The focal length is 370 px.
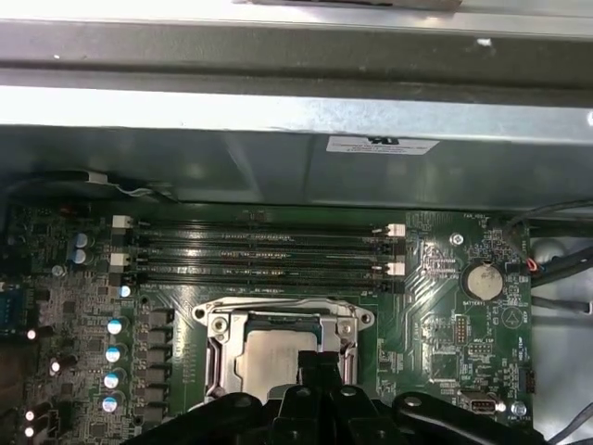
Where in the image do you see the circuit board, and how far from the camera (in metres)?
(445, 279), 0.211 metres

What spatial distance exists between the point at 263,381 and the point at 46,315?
128mm

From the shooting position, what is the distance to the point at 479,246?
8.38 inches

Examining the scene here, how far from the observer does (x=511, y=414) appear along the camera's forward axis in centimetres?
20.5

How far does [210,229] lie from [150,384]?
9.2 centimetres

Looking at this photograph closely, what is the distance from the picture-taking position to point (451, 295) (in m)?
0.21

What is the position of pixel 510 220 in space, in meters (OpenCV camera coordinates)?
(0.124, -0.004, 0.210)

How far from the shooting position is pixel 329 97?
0.212 feet

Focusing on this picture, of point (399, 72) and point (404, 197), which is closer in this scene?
point (399, 72)

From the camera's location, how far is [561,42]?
0.07m

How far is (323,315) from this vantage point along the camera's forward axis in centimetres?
20.2

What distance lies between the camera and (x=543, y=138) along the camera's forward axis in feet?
0.21

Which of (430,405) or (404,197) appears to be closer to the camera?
(430,405)

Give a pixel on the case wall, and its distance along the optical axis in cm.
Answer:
[278,111], 6.5 cm

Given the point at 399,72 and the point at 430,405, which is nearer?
the point at 399,72

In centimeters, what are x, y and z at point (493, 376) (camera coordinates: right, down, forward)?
(11.3, 8.5, 20.7)

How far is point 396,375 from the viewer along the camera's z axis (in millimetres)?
206

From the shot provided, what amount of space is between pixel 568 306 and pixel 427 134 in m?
0.23

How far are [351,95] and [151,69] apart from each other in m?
0.04
